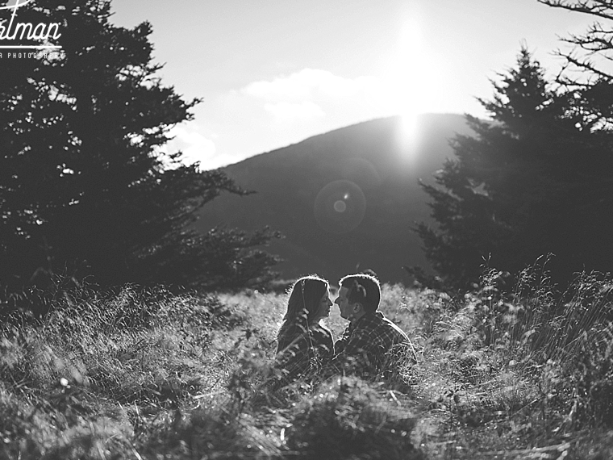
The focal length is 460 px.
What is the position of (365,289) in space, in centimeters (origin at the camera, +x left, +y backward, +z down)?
(-55, -424, 55)

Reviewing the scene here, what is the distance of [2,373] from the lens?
367cm

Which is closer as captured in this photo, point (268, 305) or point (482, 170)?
point (268, 305)

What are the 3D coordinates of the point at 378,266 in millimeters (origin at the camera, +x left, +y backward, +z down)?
(-3897, -24774, 1989)

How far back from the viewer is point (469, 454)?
2.73 m

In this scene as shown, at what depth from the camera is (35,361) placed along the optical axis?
382 centimetres

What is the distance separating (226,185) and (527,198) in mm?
6303

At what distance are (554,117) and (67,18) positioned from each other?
9.66m

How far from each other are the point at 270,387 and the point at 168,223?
21.8 ft

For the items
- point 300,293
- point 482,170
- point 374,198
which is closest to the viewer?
point 300,293

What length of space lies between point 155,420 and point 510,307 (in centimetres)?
320

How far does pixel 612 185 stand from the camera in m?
7.37

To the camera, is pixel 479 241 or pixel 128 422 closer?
pixel 128 422

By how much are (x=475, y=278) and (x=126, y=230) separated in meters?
6.92

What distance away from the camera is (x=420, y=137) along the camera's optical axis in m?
36.5

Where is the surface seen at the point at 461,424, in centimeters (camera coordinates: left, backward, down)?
(-110, -320, 137)

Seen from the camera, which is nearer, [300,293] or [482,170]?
[300,293]

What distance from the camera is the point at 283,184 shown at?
3325cm

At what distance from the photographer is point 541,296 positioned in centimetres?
577

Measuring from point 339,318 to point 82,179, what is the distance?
17.1 feet

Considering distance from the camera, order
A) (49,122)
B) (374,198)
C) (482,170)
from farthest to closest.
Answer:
(374,198) → (482,170) → (49,122)

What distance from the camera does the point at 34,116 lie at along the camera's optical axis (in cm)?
847

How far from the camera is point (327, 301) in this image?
4244mm
